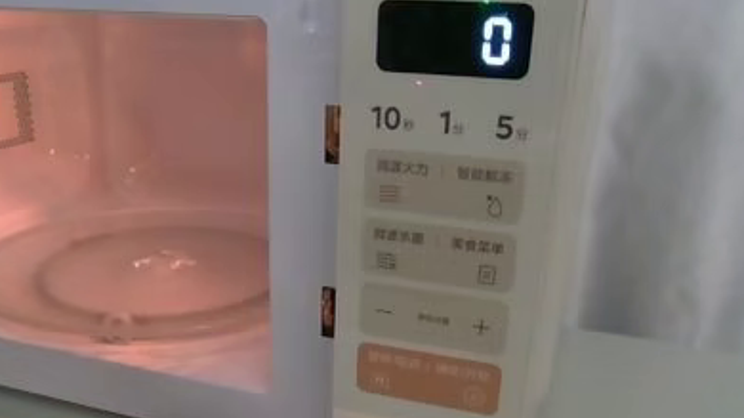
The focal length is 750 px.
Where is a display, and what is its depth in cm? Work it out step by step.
Position in the image: (479, 39)
Edge pixels: (379, 33), (531, 42)
Apparent size = √((531 - 379)² + (42 - 33)²) = 152 px
Physical size ≈ 5.2 cm
Distance = focal length × physical size / apparent size = 750 × 5.2 / 152 = 25.7 cm
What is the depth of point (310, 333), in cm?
31.9
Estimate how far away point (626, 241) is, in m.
0.616
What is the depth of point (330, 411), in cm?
33.4
